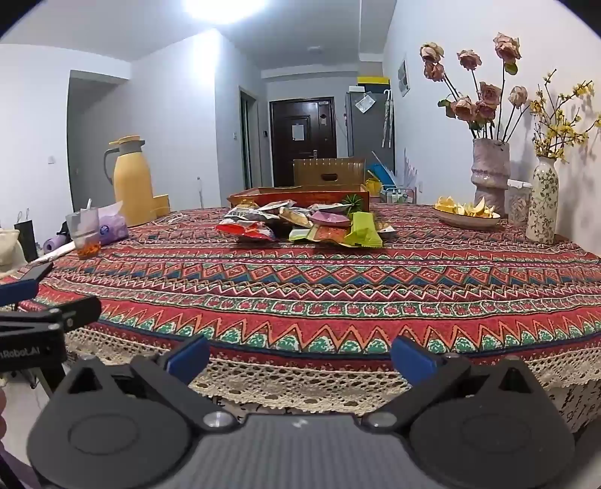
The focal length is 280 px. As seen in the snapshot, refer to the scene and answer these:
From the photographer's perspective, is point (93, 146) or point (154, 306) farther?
point (93, 146)

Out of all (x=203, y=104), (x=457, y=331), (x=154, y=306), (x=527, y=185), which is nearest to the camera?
(x=457, y=331)

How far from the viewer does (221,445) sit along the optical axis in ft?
0.15

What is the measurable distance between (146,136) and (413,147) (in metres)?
3.09

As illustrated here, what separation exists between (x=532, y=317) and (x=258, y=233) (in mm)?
416

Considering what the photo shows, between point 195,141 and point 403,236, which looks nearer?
point 403,236

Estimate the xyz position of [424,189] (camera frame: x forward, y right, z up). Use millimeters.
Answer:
(1877, 908, 616)

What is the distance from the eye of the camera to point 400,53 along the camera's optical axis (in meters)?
1.92

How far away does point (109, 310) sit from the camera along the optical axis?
271mm

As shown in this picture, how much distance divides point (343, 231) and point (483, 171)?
0.55 meters

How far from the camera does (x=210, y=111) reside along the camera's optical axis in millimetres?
2662

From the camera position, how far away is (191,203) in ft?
10.16

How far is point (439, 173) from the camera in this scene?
4.938 feet

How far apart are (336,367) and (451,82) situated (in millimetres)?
1543

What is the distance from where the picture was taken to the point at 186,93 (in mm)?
2587

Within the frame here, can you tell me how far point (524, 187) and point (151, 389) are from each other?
77.6 centimetres

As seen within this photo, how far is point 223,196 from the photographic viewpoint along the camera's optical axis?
123.22 inches

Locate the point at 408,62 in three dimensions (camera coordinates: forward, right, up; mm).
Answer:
(1738, 899, 1761)

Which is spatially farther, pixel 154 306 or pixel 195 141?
pixel 195 141

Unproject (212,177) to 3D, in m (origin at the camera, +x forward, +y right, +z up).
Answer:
(2.951, -1.017, 1.072)

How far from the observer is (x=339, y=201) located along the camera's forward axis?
0.61 meters

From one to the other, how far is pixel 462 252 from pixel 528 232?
0.867 feet

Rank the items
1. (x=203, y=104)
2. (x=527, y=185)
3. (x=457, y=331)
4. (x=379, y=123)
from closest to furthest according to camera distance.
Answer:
(x=457, y=331) < (x=527, y=185) < (x=203, y=104) < (x=379, y=123)
